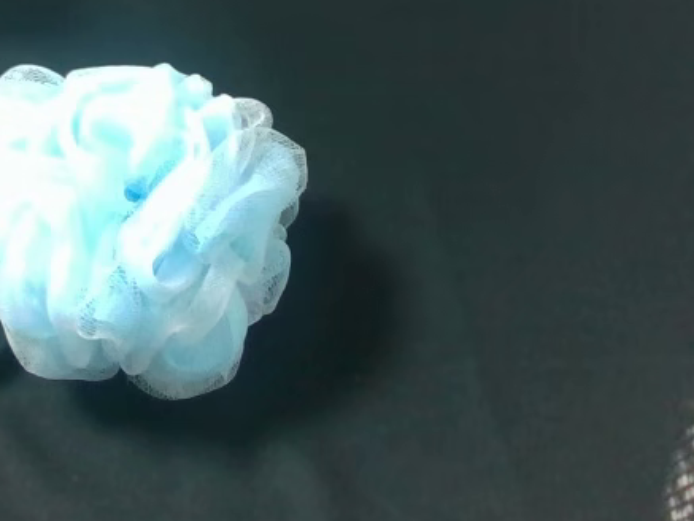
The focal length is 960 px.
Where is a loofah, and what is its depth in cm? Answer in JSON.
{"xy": [127, 246], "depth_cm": 36.2}
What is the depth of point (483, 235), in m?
0.478
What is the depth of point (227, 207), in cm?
37.5
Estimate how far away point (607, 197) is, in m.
0.492
